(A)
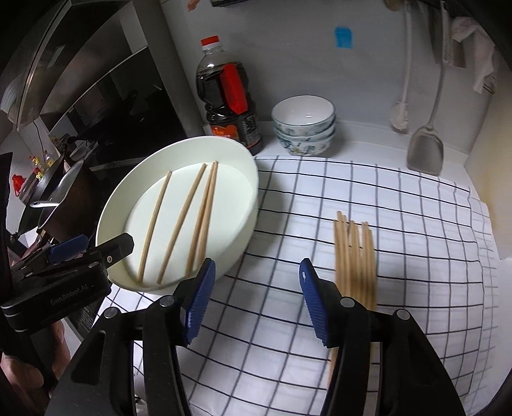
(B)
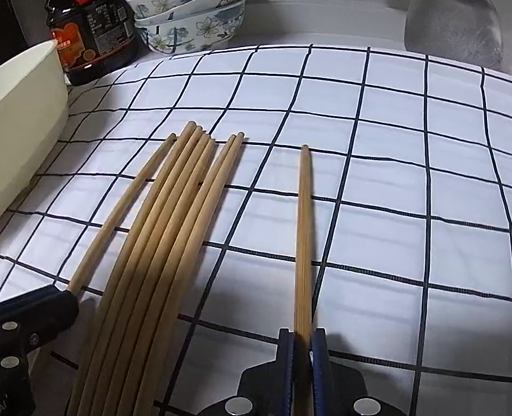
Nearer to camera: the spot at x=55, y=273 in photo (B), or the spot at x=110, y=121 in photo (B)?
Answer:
In the depth comparison of the spot at x=55, y=273 in photo (B) and the spot at x=110, y=121 in photo (B), the closer one is the spot at x=55, y=273 in photo (B).
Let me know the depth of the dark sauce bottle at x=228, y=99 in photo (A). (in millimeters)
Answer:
From where the picture was taken, the dark sauce bottle at x=228, y=99 in photo (A) is about 311 mm away.
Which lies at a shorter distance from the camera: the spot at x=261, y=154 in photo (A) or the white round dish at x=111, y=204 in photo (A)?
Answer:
The spot at x=261, y=154 in photo (A) and the white round dish at x=111, y=204 in photo (A) differ in depth, and the closer of them is the white round dish at x=111, y=204 in photo (A).
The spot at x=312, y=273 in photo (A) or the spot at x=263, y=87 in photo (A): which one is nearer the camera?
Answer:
Out of the spot at x=312, y=273 in photo (A) and the spot at x=263, y=87 in photo (A), closest to the camera is the spot at x=312, y=273 in photo (A).
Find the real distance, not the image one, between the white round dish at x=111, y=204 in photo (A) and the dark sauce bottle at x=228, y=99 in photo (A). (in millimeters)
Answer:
Measured in 3D, the distance from the white round dish at x=111, y=204 in photo (A) to the dark sauce bottle at x=228, y=99 in photo (A) is 290 mm.
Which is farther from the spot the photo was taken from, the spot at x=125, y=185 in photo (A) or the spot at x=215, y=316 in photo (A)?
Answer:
Depth comparison of the spot at x=125, y=185 in photo (A) and the spot at x=215, y=316 in photo (A): the farther is the spot at x=125, y=185 in photo (A).
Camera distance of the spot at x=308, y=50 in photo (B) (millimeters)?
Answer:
The spot at x=308, y=50 in photo (B) has a depth from the camera of 252 mm.
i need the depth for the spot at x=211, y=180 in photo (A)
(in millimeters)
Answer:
The camera sees the spot at x=211, y=180 in photo (A) at a depth of 334 mm.
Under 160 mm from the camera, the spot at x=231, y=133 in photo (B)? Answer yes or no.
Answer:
no
